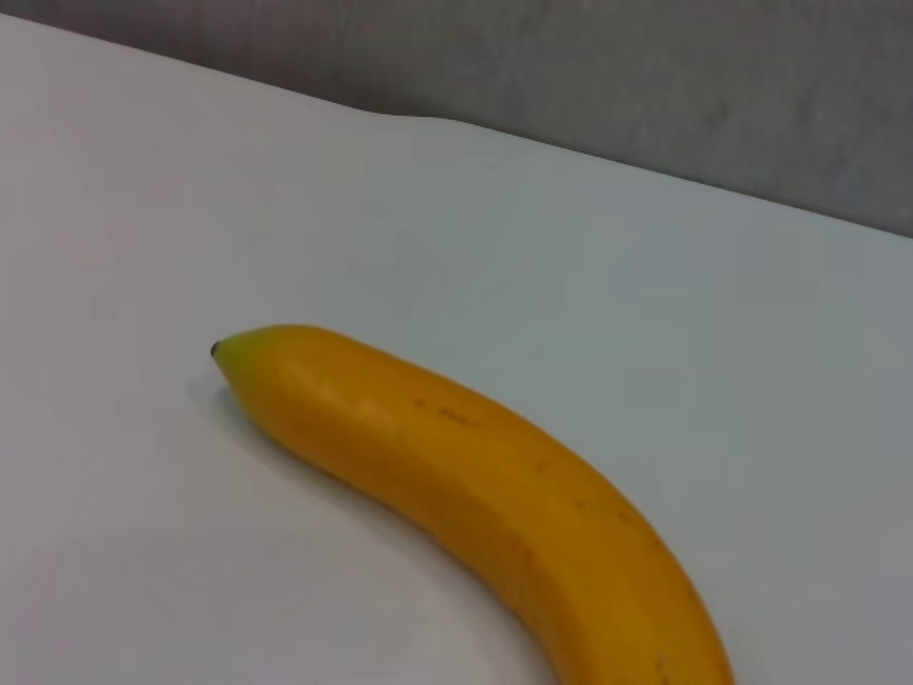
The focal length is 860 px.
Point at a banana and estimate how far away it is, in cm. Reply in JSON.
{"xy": [531, 517], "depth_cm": 22.0}
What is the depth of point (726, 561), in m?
0.271
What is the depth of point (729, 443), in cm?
32.3
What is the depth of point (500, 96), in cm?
52.3
